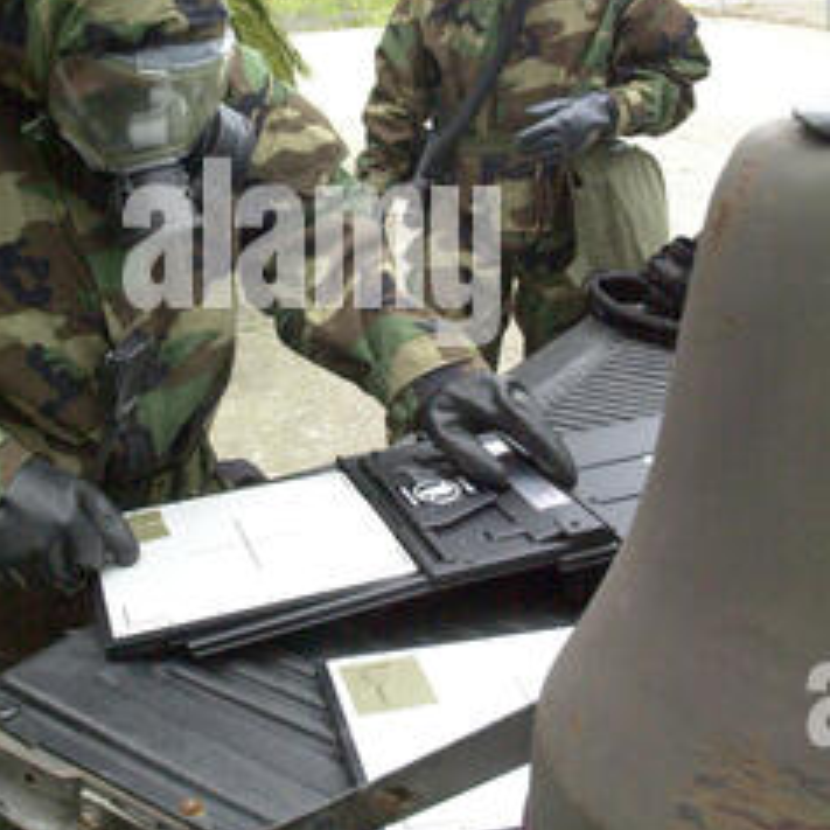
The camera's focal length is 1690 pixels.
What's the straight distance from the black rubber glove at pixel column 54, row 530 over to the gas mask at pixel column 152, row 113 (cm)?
48 centimetres

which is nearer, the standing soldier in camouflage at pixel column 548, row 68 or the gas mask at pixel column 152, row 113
the gas mask

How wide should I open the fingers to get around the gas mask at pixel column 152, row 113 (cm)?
20 centimetres

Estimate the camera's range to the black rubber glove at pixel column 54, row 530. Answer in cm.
188 centimetres

